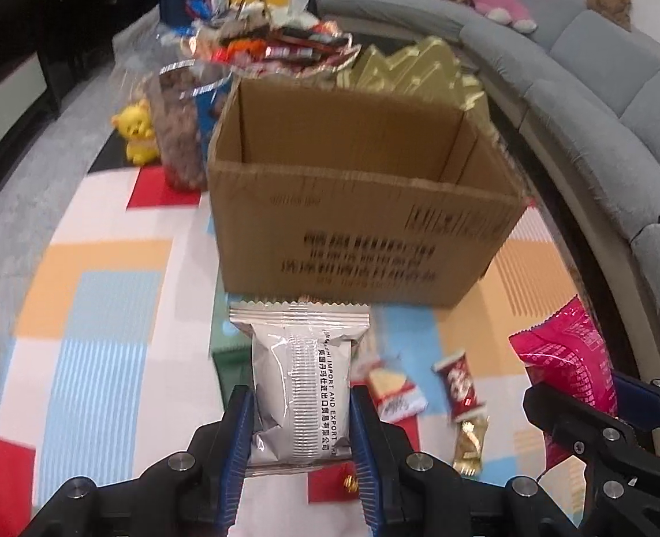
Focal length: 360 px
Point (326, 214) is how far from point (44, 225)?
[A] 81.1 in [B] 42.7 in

[B]

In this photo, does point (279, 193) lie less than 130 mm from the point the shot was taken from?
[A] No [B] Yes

[A]

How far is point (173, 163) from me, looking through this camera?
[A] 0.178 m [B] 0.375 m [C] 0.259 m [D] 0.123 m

[B]

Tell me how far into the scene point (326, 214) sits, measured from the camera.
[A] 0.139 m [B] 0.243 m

[B]

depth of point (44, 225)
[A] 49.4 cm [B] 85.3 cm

[B]

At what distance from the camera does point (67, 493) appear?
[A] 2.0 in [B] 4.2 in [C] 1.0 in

[A]

